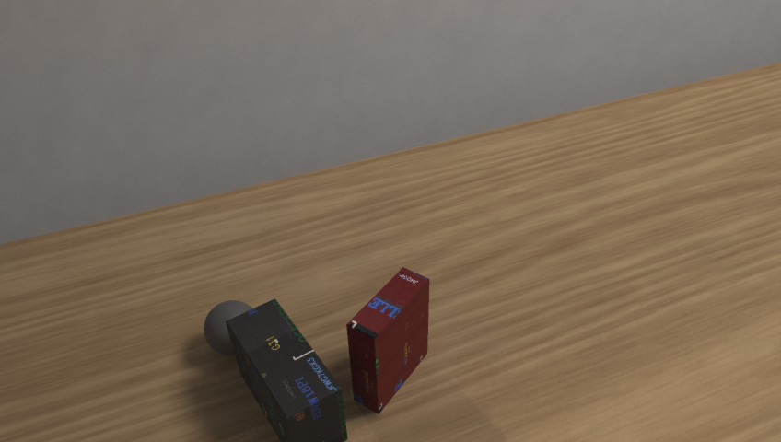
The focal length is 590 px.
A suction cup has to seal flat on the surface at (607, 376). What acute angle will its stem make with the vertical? 0°
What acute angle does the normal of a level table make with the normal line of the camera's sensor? 52°
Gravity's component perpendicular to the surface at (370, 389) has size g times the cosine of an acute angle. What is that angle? 90°
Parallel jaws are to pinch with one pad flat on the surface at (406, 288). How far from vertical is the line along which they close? 0°
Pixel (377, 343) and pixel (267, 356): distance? 7.0 cm
